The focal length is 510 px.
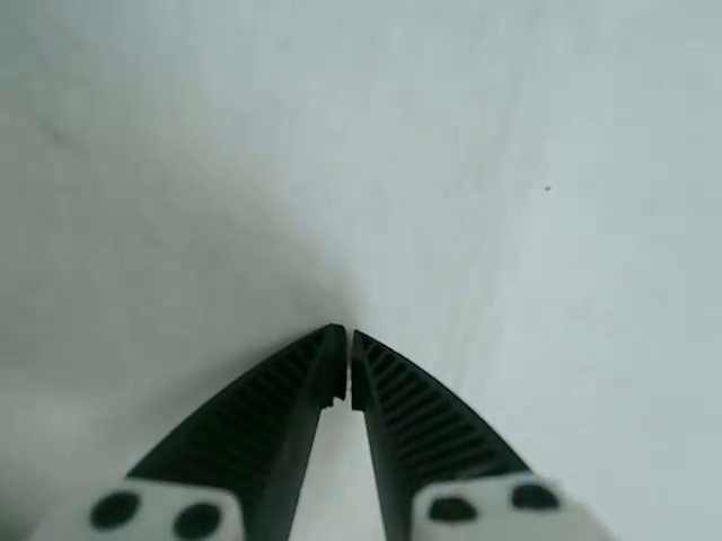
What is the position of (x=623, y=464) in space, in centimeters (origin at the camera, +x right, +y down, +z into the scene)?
(6.9, 5.3, 14.1)

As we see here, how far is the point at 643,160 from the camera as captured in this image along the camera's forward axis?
0.126 meters

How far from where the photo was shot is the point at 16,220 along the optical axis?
10.6 cm

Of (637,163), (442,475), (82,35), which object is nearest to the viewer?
(442,475)

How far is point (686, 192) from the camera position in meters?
0.129

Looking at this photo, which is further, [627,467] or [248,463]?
[627,467]

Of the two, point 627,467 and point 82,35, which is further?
point 627,467

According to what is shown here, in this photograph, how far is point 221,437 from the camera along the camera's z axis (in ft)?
0.289

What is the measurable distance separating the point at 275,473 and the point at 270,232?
52mm

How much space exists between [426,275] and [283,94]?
5.2 cm

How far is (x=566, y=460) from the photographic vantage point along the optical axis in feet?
0.450

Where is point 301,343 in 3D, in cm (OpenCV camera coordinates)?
(-1.5, 1.6, 11.2)

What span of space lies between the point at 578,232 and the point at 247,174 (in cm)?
8.1

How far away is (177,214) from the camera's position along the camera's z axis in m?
0.111

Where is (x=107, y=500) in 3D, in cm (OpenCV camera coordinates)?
(-3.8, 3.3, 7.2)

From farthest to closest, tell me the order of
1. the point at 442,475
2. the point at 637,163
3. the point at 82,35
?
1. the point at 637,163
2. the point at 82,35
3. the point at 442,475

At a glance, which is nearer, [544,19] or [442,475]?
[442,475]

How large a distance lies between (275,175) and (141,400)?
0.196ft

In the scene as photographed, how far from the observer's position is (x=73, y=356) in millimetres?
112

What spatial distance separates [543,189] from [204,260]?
0.266ft

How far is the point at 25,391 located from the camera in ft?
0.367

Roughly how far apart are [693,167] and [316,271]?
0.098 metres

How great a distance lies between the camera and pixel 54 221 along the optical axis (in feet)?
0.351
